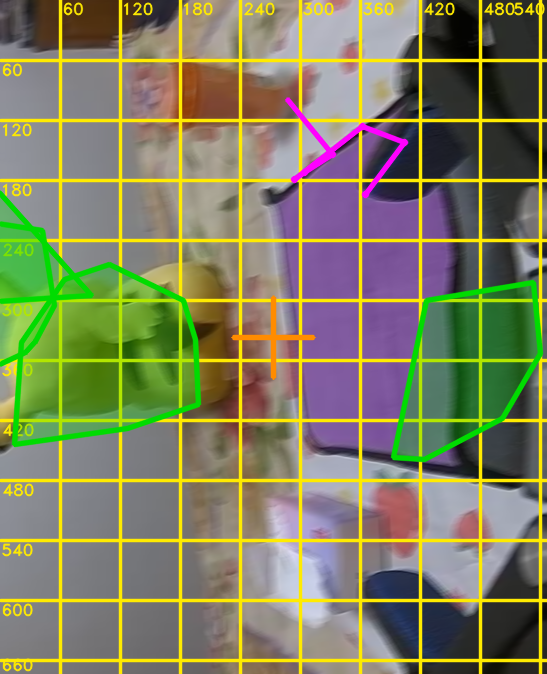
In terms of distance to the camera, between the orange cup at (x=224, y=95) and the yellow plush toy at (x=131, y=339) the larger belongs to the yellow plush toy.
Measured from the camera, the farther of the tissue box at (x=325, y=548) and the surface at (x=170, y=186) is the surface at (x=170, y=186).
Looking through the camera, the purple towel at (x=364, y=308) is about 51.6 cm away.
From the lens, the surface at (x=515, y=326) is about 34.3 cm away.
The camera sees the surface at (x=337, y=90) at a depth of 52.5 cm.
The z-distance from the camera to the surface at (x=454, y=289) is 37.9 cm.
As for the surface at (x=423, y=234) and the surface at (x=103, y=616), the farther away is the surface at (x=103, y=616).
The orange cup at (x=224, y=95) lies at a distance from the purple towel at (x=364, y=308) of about 27.0 cm.
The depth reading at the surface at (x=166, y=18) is 104.1 cm.
